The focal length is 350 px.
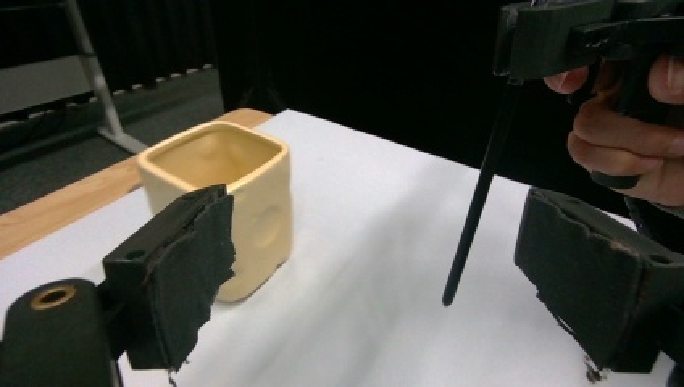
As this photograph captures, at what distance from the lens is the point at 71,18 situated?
1.303 metres

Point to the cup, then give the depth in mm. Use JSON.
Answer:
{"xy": [260, 221], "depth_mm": 245}

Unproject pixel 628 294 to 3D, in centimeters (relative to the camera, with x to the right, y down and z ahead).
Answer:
(5.3, 1.8, 6.4)

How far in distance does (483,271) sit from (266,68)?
1.288 m

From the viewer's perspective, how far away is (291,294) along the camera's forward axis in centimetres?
28.7

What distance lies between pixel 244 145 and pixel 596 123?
0.765 ft

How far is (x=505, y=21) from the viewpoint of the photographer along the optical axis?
5.09 inches

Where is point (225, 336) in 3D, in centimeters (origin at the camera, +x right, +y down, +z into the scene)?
(-8.5, 10.3, 25.4)

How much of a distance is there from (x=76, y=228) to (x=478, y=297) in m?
0.373

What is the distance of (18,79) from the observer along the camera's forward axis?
1.276 metres

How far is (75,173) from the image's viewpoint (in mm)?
1420

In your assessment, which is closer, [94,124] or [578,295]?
[578,295]

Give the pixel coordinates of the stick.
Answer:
(475, 200)

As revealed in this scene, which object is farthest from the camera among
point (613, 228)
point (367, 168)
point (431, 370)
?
point (367, 168)

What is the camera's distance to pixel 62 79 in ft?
4.547

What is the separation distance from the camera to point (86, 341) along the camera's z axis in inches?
1.90

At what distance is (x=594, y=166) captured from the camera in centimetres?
18.4

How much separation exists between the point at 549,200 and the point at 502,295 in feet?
0.800

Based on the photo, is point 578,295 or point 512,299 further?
point 512,299
